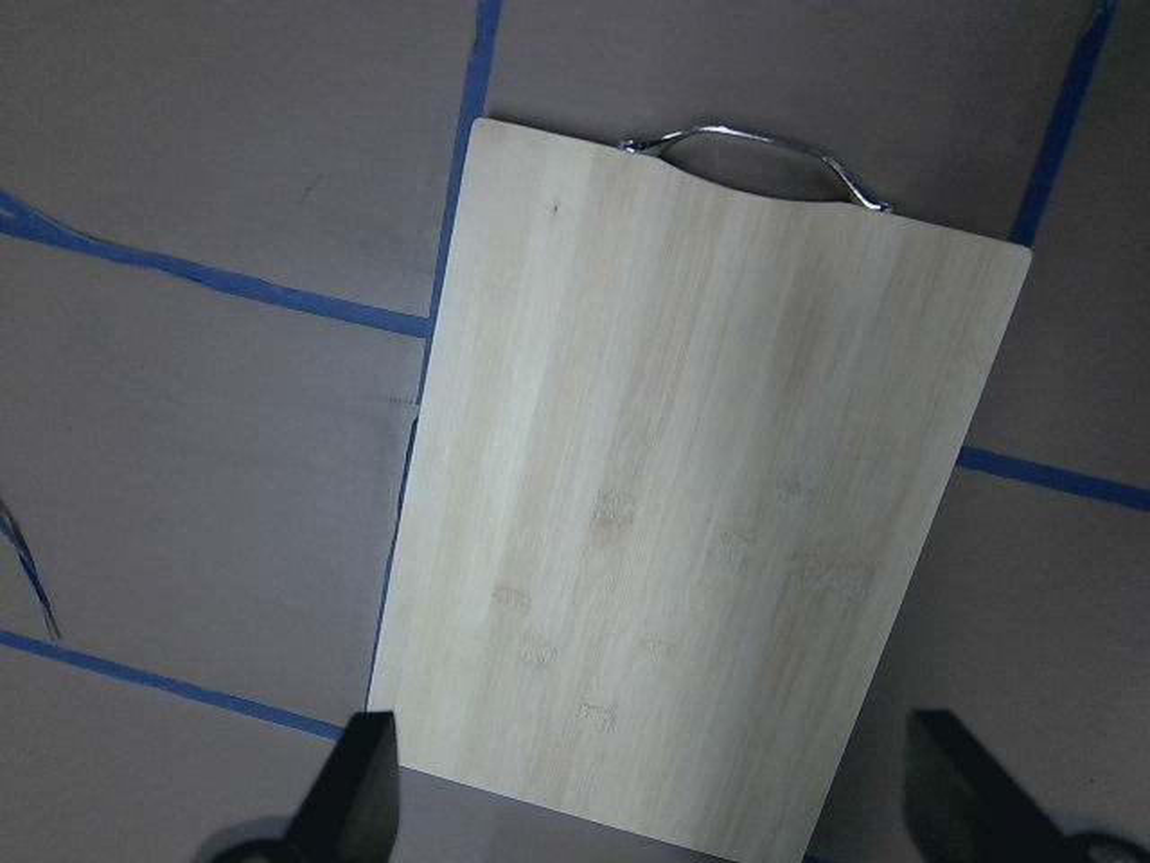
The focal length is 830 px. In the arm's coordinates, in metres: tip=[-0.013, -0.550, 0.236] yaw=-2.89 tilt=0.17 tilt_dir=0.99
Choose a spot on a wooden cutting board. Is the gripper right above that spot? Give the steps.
Wooden cutting board: pixel (701, 400)
Spot straight below the gripper: (673, 444)
Gap right in the image ≈ 0.013 m
Gap up in the image ≈ 0.021 m
Image right, in the arm's axes = (cos(yaw), sin(yaw)) = (cos(-2.89), sin(-2.89)) = (-0.969, -0.249)
Image up, in the arm's axes = (-sin(yaw), cos(yaw)) = (0.249, -0.969)
Move = gap right × image right + gap up × image up = 0.013 × (-0.969, -0.249) + 0.021 × (0.249, -0.969) = (-0.007, -0.024) m
New position = tip + move = (-0.013, -0.550) + (-0.007, -0.024) = (-0.020, -0.574) m
Distance to move = √((-0.007)² + (-0.024)²) = 0.025 m
Lined up (within 0.02 m)? 0.025 ≥ 0.02, so no
